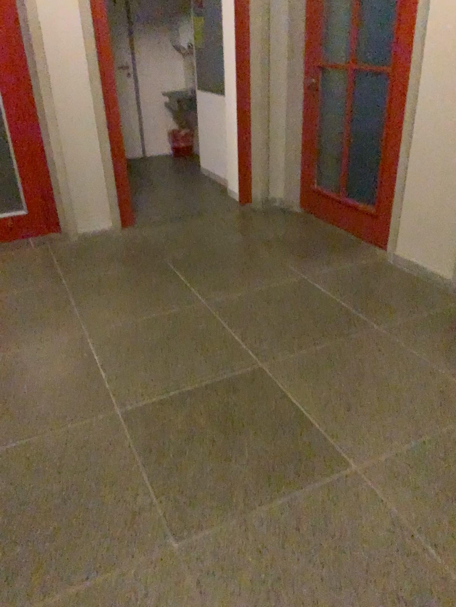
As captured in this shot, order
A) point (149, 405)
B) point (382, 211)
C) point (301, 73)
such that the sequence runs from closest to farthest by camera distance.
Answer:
point (149, 405) → point (382, 211) → point (301, 73)

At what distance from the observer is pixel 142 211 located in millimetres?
4328

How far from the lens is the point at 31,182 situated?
371 centimetres

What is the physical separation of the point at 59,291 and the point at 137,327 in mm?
710

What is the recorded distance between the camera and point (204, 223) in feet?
13.1

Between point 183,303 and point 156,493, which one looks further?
point 183,303

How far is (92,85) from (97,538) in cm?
293

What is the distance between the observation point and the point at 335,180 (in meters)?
3.79

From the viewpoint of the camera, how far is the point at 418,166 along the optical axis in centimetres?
288

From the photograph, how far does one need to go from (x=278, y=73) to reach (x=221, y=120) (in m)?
0.72

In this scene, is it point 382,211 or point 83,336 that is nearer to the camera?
point 83,336

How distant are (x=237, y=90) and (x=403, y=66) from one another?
4.93 feet

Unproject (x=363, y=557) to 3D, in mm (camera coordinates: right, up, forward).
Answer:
(397, -760, 1474)

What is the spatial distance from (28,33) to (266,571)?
3.31 m

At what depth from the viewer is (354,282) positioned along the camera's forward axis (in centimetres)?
300

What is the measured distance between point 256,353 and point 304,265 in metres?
1.01

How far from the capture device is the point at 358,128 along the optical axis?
3436 millimetres

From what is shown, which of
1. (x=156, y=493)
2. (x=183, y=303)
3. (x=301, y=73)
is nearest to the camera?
(x=156, y=493)

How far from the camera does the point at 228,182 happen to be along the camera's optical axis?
14.8 feet

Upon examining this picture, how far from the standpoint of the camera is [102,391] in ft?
7.21

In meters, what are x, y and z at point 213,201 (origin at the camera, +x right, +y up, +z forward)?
(-0.12, 0.85, 4.49)

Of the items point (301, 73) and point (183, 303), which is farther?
point (301, 73)

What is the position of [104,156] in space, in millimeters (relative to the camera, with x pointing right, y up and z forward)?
(-895, 1027, 3697)
